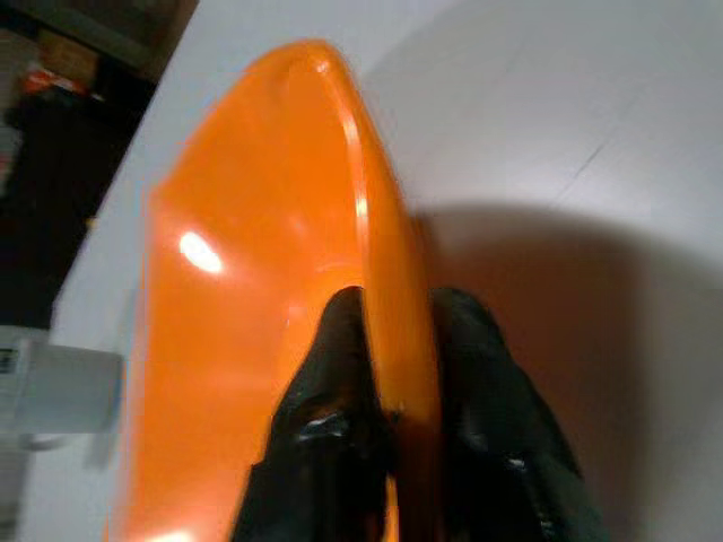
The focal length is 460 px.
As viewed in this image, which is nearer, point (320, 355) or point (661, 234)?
point (320, 355)

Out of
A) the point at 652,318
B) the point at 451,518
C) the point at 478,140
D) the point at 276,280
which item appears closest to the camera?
the point at 451,518

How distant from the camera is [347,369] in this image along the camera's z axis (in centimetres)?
6.3

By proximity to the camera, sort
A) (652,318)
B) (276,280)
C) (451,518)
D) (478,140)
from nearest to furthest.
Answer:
1. (451,518)
2. (652,318)
3. (478,140)
4. (276,280)

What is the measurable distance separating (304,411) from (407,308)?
0.020 metres

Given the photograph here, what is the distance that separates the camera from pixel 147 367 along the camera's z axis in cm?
20.0

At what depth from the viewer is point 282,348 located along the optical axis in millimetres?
196

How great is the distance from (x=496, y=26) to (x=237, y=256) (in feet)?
0.429

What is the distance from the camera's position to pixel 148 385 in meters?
0.199

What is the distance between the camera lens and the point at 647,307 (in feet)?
0.323

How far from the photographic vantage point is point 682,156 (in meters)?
0.102

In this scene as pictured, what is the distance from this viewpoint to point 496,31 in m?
0.153

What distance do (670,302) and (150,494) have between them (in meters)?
0.198

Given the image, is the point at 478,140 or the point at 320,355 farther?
the point at 478,140

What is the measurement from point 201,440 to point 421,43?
19.0 centimetres

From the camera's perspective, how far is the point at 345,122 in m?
0.077

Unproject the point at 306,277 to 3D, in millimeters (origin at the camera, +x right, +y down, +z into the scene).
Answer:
(-22, 5, 185)

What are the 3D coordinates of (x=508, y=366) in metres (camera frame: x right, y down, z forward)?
(0.021, 0.014, 0.064)

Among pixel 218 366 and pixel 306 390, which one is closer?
pixel 306 390

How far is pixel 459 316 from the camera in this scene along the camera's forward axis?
7.3 cm

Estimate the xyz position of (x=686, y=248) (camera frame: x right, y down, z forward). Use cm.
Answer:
(6.9, -0.4, 9.7)

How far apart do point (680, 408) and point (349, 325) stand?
6.9 centimetres

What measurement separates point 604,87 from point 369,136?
81mm
